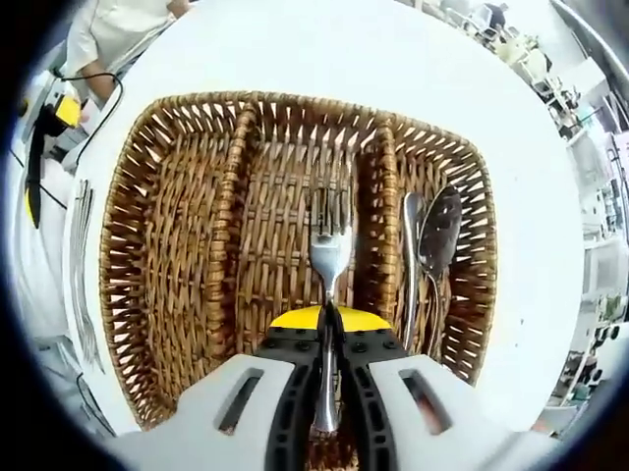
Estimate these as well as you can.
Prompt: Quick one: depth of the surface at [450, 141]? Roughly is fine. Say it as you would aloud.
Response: Twelve centimetres

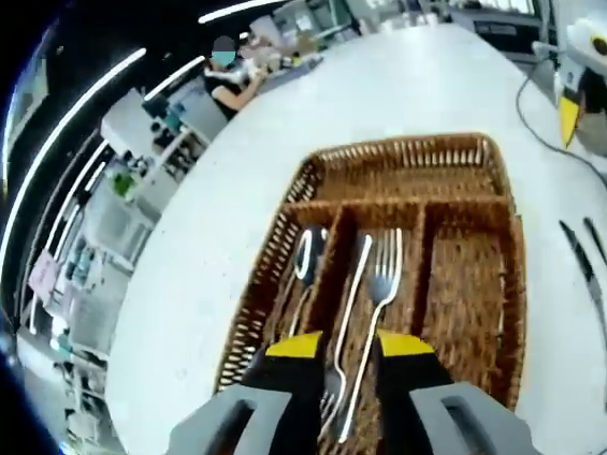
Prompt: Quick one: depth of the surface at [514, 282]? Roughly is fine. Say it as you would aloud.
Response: Eleven centimetres

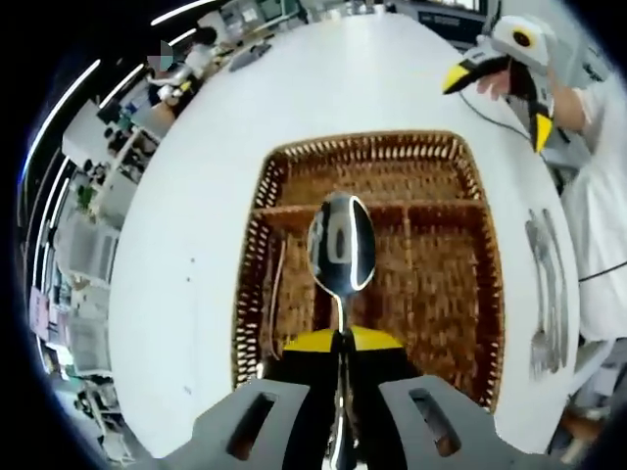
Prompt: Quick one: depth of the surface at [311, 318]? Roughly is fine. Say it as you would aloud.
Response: Twenty centimetres

